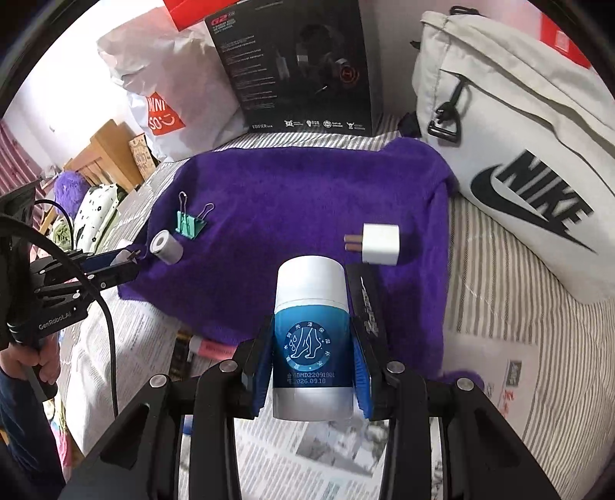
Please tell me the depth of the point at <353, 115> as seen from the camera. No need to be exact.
approximately 11 in

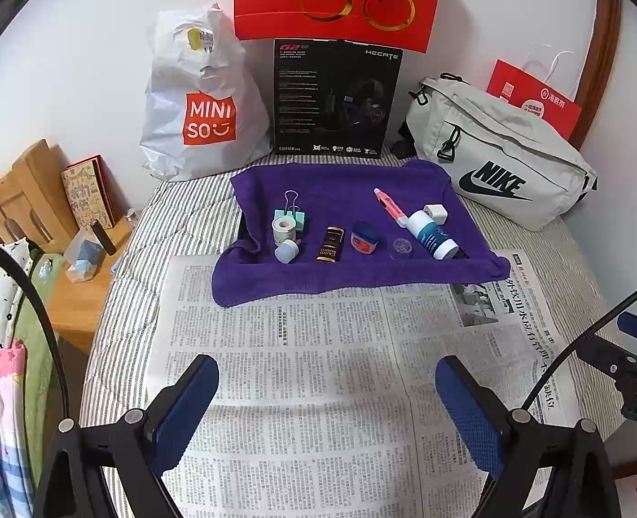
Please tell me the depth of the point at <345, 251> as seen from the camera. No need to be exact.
approximately 14 in

